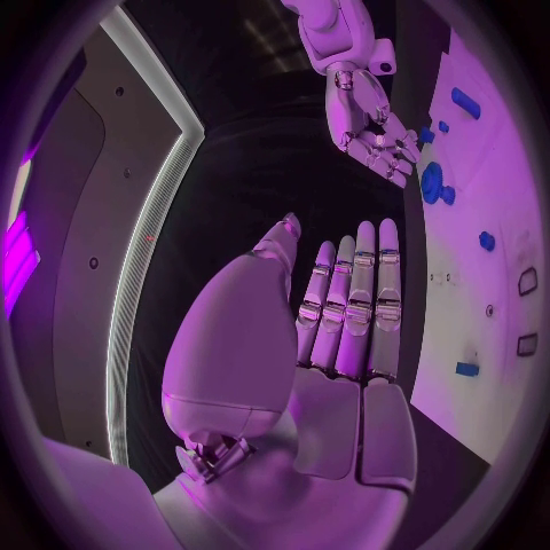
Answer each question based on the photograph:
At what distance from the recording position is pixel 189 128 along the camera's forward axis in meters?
1.09

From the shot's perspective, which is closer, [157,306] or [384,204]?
[384,204]

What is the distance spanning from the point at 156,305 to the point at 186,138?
122.2cm

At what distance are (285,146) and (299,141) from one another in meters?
0.09

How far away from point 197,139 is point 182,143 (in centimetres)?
16.4

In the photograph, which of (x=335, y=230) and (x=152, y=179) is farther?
(x=152, y=179)

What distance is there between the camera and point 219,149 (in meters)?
1.06

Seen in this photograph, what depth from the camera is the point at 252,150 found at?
91.0 cm

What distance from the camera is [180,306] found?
825mm

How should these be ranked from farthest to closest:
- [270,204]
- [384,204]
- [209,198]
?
[209,198] → [270,204] → [384,204]

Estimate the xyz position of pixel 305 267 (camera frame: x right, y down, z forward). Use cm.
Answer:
(11.3, -2.8, 64.1)

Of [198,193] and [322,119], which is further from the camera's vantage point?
[198,193]

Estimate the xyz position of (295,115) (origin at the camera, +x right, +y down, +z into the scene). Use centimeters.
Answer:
(11.9, -90.4, 86.6)

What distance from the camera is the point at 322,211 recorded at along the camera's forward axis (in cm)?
66.9

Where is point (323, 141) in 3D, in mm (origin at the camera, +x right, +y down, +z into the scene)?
(263, -623, 750)

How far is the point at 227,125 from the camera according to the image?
3.694ft

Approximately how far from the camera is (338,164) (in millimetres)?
692

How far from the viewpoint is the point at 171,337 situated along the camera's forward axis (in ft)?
2.63

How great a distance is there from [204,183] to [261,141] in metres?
0.48

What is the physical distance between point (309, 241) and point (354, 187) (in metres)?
0.31

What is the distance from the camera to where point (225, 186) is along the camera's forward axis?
3.000ft

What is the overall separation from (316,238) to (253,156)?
63.7 cm

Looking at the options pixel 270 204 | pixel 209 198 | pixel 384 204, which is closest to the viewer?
pixel 384 204
